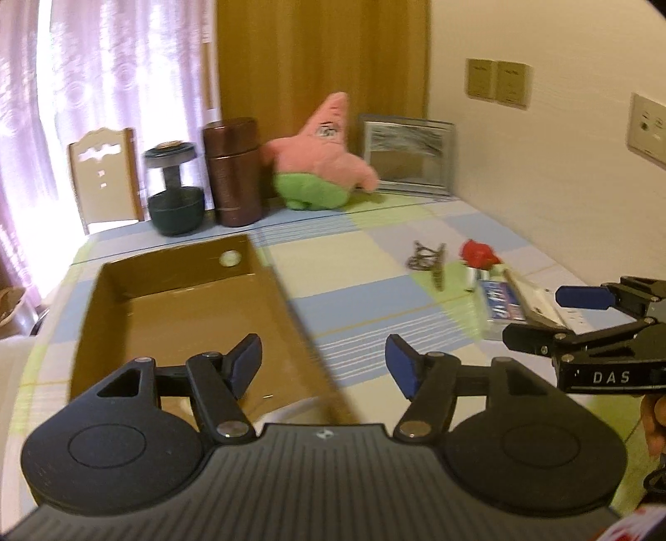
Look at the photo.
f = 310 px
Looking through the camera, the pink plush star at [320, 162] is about 54 cm away.
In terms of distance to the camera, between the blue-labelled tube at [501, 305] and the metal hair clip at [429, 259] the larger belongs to the metal hair clip.
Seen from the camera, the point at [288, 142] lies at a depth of 57 cm.
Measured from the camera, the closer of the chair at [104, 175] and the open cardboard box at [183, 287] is the open cardboard box.
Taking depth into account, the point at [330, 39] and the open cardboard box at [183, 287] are 57 cm apart.
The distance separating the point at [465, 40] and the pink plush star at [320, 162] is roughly 44 cm.
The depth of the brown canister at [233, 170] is 52 cm.
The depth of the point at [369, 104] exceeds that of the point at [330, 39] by 11 cm.
